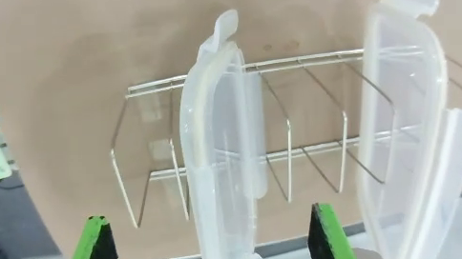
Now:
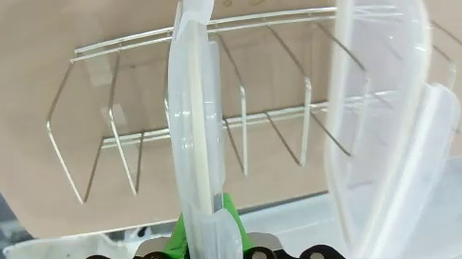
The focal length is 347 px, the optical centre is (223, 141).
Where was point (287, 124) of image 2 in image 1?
[323, 157]
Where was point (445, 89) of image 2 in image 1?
out of view
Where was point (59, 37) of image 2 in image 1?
[114, 75]
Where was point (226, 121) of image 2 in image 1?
[269, 155]
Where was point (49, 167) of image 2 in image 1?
[96, 196]
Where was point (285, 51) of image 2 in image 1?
[319, 90]
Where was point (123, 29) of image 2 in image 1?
[174, 69]
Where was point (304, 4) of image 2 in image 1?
[334, 47]
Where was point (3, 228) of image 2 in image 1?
out of view
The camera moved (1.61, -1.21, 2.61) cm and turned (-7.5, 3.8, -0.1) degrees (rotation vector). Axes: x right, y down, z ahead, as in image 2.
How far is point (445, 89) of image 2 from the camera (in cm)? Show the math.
Match in image 1: out of view, so can't triangulate
Depth by eye ≈ 12.3 cm
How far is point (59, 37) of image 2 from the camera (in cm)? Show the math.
Match in image 1: (114, 75)
Lens distortion: too large to triangulate
Depth by eye ≈ 24.6 cm
